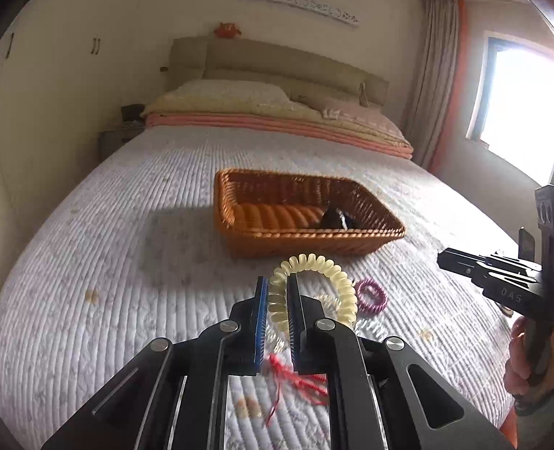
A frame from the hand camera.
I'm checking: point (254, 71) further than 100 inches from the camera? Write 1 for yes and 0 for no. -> 0
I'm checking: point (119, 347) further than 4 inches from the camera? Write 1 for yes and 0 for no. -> 1
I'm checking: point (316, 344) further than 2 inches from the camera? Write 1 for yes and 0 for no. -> 1
